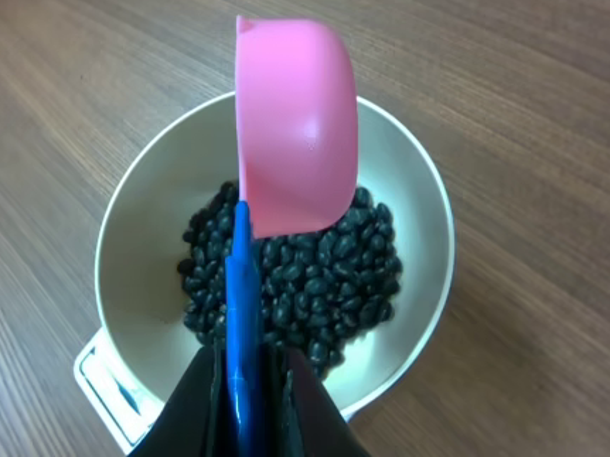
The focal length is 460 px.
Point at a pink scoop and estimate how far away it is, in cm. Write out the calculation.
Pixel: (297, 146)
Edge pixels: (238, 128), (357, 124)
Span in pixels = sqrt((357 - 238)^2 + (128 - 124)^2) = 119 px
True span: about 3.4 cm
Distance from the camera = focal length * true span / span in pixels = 460 * 3.4 / 119 = 13.1 cm
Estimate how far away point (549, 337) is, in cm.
24.7
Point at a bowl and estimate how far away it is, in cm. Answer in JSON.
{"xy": [184, 164], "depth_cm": 26.5}
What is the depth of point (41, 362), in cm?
33.2
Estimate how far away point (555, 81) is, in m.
0.304
